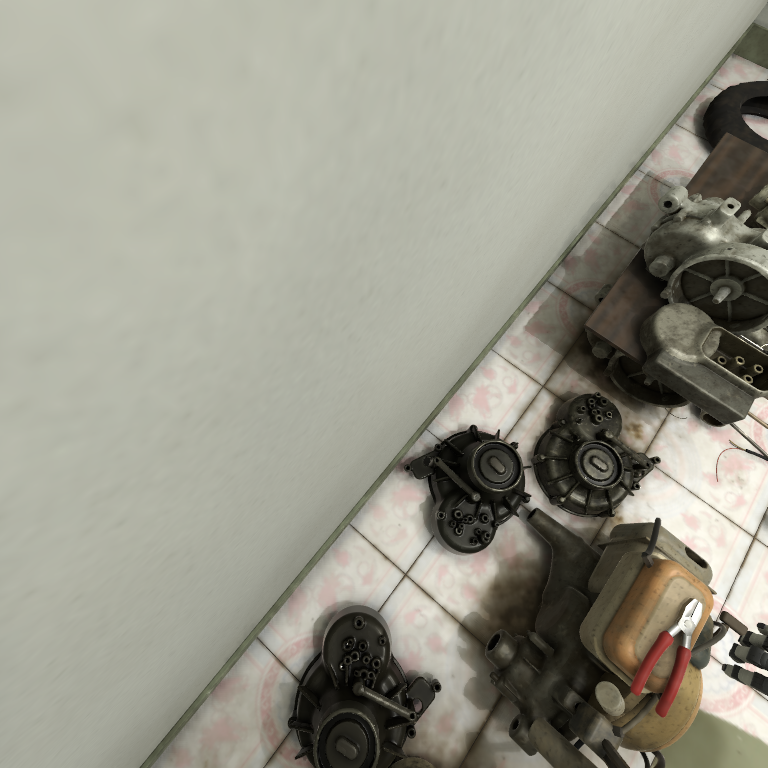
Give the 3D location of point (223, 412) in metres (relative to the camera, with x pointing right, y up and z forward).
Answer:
(-0.056, -0.010, 0.140)

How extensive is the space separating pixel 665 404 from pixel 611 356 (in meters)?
0.174

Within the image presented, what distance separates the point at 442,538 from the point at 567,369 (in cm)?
58.1

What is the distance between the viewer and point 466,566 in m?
0.930

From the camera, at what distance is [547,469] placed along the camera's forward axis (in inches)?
38.09

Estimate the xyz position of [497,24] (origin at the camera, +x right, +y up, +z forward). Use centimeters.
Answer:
(3.5, 11.0, 12.4)

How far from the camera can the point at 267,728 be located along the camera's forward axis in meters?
0.813

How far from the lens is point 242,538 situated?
0.272 meters

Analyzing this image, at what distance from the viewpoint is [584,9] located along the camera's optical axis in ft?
0.559

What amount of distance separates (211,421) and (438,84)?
12.7 cm

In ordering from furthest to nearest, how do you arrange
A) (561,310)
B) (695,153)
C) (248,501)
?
(695,153) → (561,310) → (248,501)

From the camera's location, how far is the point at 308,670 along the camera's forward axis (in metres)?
0.842

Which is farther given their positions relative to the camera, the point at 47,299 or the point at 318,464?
the point at 318,464

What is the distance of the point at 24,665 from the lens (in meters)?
0.140

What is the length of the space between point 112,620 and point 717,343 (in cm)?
107.8

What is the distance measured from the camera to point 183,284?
0.089 m

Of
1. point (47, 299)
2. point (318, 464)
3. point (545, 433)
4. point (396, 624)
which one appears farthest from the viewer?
point (545, 433)

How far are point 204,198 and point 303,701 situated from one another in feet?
3.186

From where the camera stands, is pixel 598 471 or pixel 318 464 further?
pixel 598 471

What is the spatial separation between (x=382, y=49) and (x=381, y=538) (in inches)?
37.76

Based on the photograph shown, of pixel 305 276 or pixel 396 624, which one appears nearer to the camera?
pixel 305 276

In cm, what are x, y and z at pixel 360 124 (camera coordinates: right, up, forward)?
(-0.6, 6.6, 10.2)

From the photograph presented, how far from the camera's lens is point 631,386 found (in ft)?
3.579
